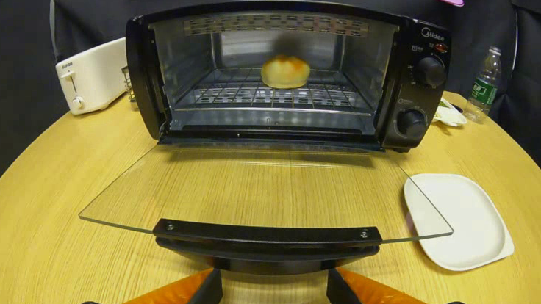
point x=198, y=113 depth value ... 26 cm
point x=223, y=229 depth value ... 12 cm
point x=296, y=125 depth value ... 26 cm
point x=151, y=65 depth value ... 21 cm
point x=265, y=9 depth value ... 17 cm
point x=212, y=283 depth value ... 12 cm
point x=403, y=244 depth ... 16 cm
